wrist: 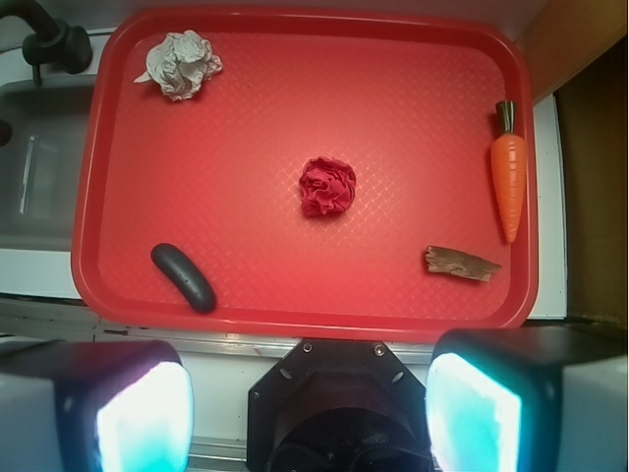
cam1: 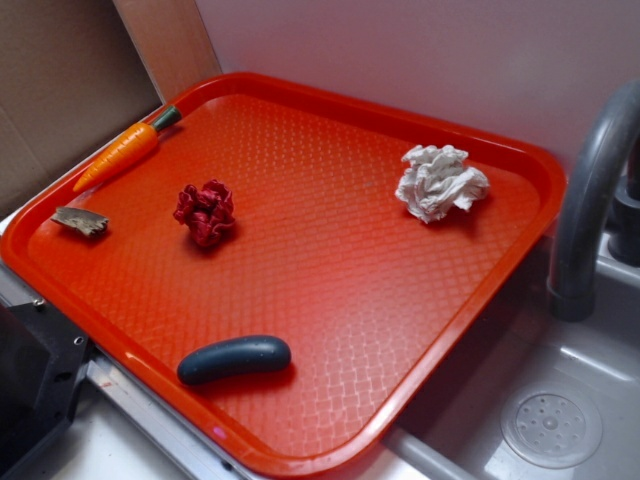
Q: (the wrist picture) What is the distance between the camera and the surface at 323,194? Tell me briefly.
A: The surface at 323,194 sits about 0.270 metres away.
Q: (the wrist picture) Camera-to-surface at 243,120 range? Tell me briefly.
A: Estimated at 0.303 metres.
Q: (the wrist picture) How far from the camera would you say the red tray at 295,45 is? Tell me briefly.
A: 0.311 metres, roughly.
